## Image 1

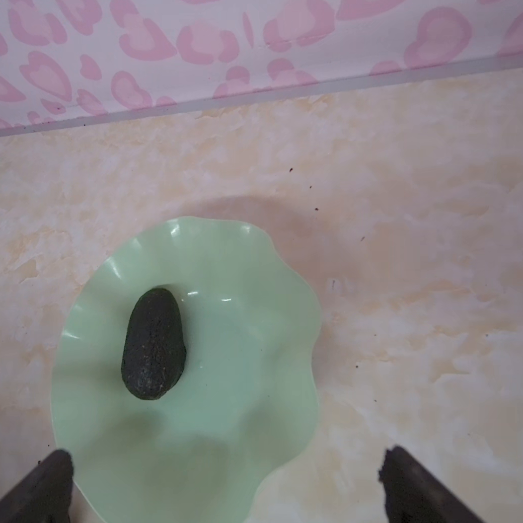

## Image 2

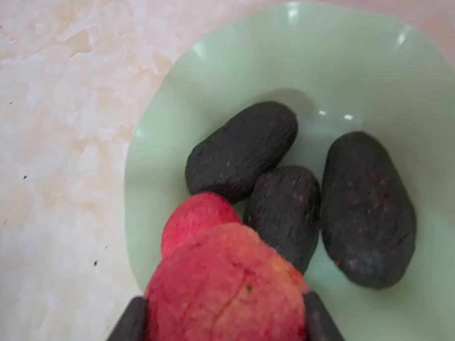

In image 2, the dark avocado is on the right.
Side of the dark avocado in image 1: left.
